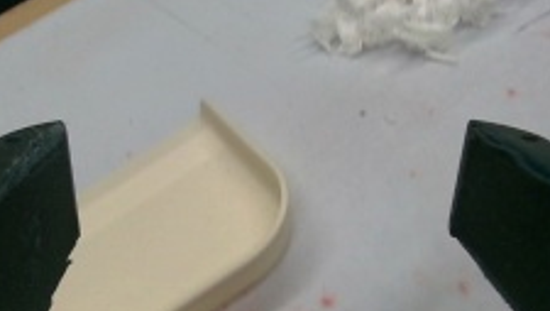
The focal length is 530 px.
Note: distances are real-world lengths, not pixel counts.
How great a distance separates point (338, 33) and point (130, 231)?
6.04 inches

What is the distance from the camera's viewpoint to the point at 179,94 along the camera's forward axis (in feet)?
0.953

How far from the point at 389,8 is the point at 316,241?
5.68 inches

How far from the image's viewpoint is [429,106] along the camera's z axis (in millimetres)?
242

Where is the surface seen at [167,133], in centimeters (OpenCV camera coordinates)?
(-5.5, -1.1, 26.9)

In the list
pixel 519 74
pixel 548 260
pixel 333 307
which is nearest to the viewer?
pixel 548 260

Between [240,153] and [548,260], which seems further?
[240,153]

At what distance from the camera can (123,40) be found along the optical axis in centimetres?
34.7

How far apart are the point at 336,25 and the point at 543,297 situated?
22.9cm

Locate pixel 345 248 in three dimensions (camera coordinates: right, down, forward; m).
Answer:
(0.026, 0.035, 0.199)

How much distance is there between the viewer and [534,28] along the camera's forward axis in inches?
10.40

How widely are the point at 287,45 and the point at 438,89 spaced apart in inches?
3.59

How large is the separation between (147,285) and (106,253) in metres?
0.029

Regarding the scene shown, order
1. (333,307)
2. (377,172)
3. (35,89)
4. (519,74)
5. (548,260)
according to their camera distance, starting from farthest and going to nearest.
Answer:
(35,89) > (519,74) > (377,172) > (333,307) > (548,260)

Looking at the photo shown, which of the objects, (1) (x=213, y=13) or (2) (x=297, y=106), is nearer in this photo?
(2) (x=297, y=106)

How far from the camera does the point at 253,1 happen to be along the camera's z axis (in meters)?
0.344

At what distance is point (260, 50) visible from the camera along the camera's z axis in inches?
11.95

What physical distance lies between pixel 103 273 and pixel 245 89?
121mm

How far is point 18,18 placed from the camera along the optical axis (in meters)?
0.447

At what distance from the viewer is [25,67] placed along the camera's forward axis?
35.3 centimetres

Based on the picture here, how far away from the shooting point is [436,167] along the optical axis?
0.711 feet

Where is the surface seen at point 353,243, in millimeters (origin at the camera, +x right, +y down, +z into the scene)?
(29, 33, 200)

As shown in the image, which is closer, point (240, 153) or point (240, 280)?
point (240, 280)
